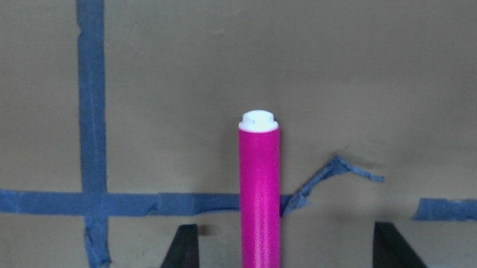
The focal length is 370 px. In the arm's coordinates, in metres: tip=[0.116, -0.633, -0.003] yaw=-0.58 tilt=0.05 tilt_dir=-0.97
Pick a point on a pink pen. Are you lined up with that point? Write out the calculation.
Pink pen: pixel (258, 129)
Where the gripper would land: (285, 242)
Offset right in the picture ≈ -0.012 m
Offset up in the picture ≈ 0.052 m
Picture right, in the arm's axes = (cos(yaw), sin(yaw)) = (cos(-0.58), sin(-0.58)) = (0.836, -0.548)
Picture up, in the arm's axes = (-sin(yaw), cos(yaw)) = (0.548, 0.836)
Move = offset right × picture right + offset up × picture up = -0.012 × (0.836, -0.548) + 0.052 × (0.548, 0.836) = (0.018, 0.050) m
New position = tip + move = (0.116, -0.633) + (0.018, 0.050) = (0.134, -0.583) m
Distance to move = √(0.018² + 0.050²) = 0.053 m
Lined up (within 0.02 m)? 0.053 ≥ 0.02, so no
